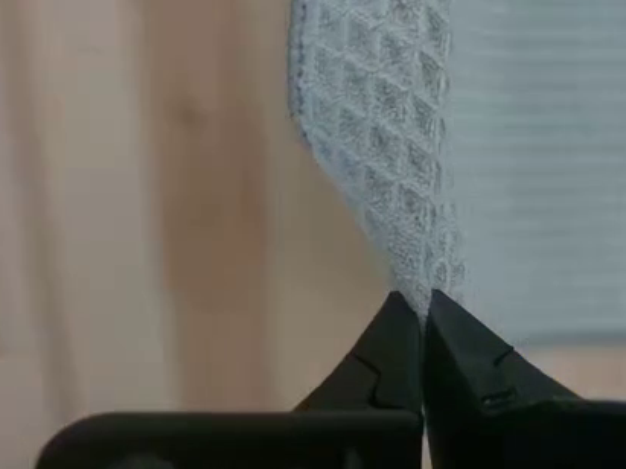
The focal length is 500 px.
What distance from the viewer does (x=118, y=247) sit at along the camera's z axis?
0.182m

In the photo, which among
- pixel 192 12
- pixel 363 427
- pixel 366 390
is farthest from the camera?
pixel 192 12

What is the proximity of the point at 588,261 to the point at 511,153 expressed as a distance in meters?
0.051

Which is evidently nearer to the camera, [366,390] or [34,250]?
[366,390]

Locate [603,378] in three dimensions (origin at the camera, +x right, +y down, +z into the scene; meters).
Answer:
(0.115, 0.057, 0.185)

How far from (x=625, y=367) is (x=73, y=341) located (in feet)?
0.687

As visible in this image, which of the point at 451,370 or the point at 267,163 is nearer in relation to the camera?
the point at 451,370

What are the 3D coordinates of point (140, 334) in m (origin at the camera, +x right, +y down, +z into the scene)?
(-0.062, 0.036, 0.186)

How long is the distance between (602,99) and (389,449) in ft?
0.590

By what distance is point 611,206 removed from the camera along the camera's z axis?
175mm

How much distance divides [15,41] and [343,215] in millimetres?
125

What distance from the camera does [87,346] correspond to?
18.7cm

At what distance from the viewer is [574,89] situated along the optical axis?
0.170 metres

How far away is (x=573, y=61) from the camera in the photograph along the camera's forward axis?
16.9 centimetres

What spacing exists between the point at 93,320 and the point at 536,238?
6.48 inches

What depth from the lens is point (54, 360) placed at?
18.8 cm

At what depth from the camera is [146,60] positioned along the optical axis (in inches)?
6.87

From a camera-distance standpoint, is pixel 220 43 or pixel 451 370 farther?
pixel 220 43

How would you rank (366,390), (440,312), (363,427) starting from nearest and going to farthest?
(363,427)
(366,390)
(440,312)

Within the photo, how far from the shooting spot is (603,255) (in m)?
0.177

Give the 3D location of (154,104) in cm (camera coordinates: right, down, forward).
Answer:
(-5.4, -4.5, 17.6)

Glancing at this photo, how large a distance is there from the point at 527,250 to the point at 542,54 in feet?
0.236

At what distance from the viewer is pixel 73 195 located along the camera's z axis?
0.592 feet
